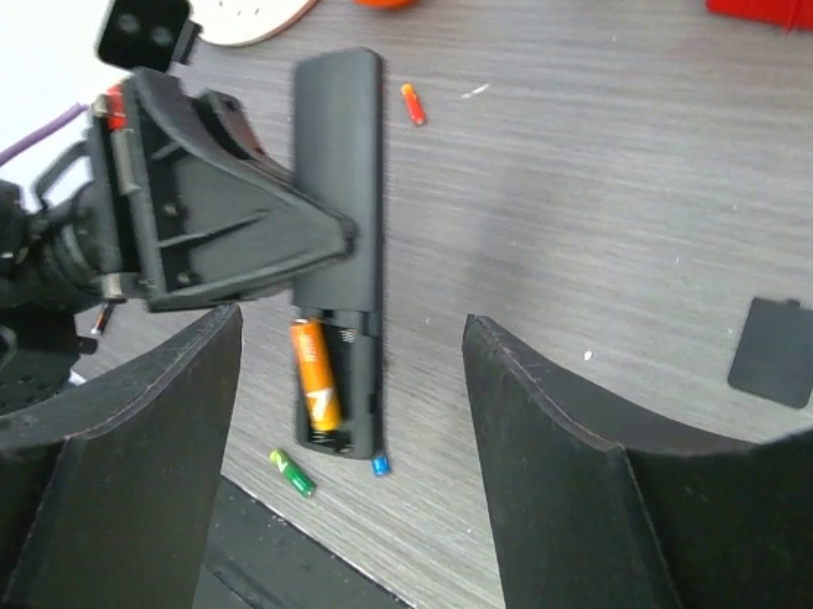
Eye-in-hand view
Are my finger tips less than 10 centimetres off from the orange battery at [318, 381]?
yes
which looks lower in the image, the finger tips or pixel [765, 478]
Pixel [765, 478] is lower in the image.
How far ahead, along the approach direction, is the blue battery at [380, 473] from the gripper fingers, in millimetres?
Approximately 57 millimetres.
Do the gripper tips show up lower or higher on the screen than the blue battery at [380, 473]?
The gripper tips are higher in the image.
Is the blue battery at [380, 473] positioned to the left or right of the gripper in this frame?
The blue battery at [380, 473]? right.
